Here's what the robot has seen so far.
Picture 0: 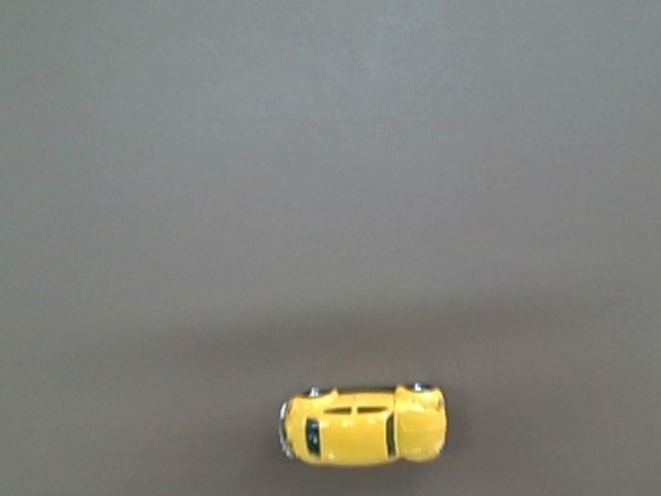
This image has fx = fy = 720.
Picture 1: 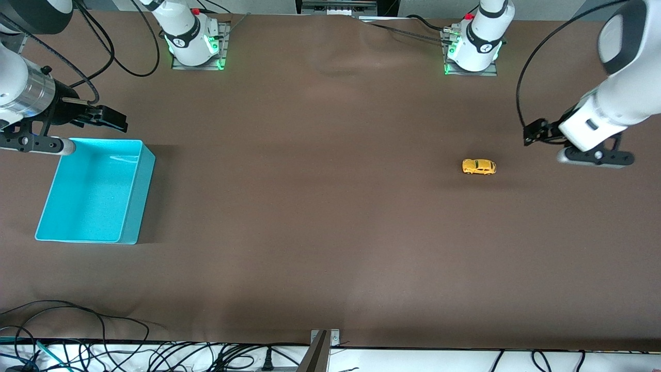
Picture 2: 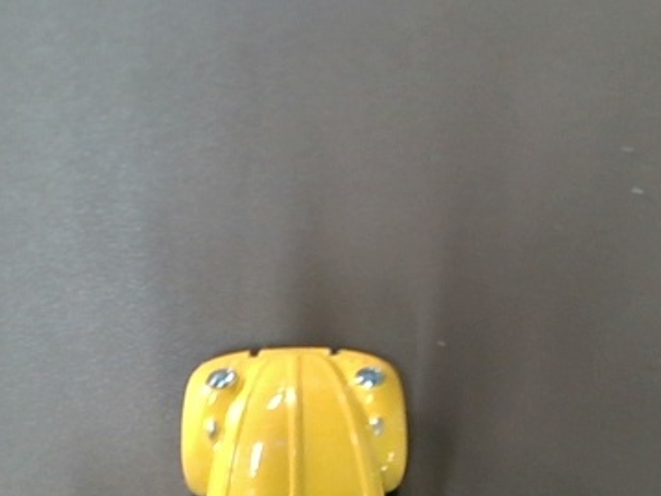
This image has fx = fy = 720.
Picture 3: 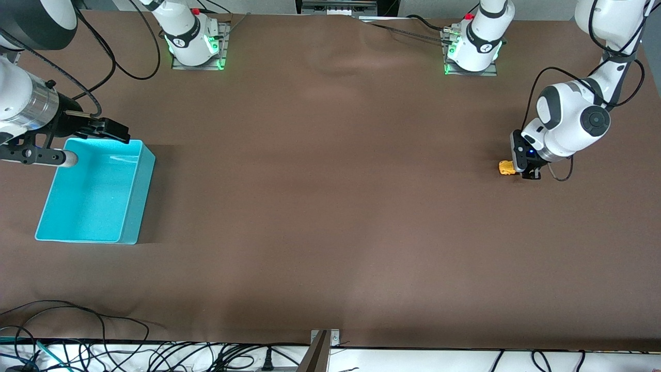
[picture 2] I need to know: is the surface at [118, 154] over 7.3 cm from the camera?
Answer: Yes
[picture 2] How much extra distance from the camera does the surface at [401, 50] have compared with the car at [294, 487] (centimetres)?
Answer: I'd say 3.3 cm.
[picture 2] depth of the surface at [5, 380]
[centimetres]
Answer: It's about 15.8 cm away.
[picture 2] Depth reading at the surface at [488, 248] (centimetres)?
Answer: Estimated at 16.5 cm.
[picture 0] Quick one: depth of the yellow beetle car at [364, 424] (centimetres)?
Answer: The camera is 44.1 cm from the yellow beetle car at [364, 424].
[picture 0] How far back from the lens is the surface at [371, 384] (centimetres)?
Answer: The depth is 47.2 cm.
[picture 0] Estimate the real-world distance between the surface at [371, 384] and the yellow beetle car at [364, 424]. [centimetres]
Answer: 3.8 cm
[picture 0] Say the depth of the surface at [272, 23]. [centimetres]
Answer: 44.8 cm, roughly.
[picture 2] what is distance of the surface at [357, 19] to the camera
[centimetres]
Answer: Depth: 16.3 cm.
